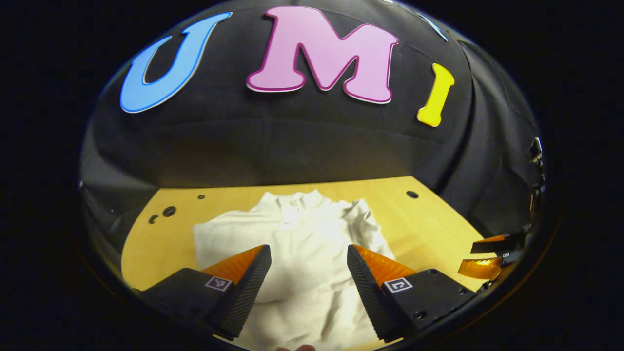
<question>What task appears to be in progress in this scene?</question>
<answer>Handling or folding a garment</answer>
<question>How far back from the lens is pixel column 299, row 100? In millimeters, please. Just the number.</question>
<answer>300</answer>
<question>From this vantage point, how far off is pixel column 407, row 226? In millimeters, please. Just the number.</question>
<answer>352</answer>
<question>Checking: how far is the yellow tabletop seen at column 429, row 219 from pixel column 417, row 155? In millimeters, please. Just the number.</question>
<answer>285</answer>
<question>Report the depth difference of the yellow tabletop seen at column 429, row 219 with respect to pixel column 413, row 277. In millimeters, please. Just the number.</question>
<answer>317</answer>
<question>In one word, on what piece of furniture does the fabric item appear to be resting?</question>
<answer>Table</answer>
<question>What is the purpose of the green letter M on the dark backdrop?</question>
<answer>The letter M on the backdrop is pink, not green, and its purpose is not evident from the photo.</answer>
